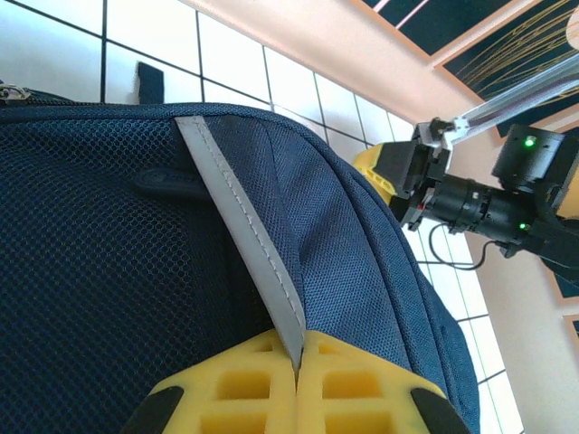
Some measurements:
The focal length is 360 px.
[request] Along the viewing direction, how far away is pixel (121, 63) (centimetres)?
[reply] 33.1 centimetres.
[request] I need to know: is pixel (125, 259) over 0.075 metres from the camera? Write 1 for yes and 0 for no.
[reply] 1
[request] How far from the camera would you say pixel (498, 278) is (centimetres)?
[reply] 74.9 centimetres.
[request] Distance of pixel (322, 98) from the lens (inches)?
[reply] 21.6 inches.
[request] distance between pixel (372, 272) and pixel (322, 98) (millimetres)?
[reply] 467 millimetres.
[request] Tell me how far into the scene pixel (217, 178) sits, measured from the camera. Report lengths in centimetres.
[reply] 9.8 centimetres.
